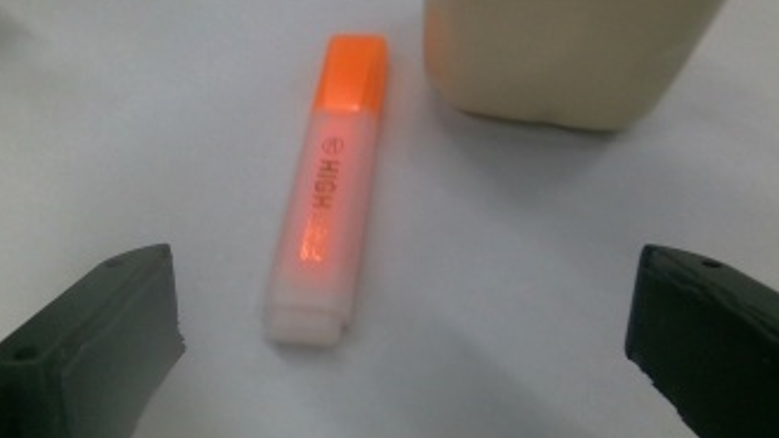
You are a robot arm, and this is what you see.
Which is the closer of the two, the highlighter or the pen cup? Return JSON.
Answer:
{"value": "pen cup"}
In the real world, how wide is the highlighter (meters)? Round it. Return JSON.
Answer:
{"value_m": 0.02}
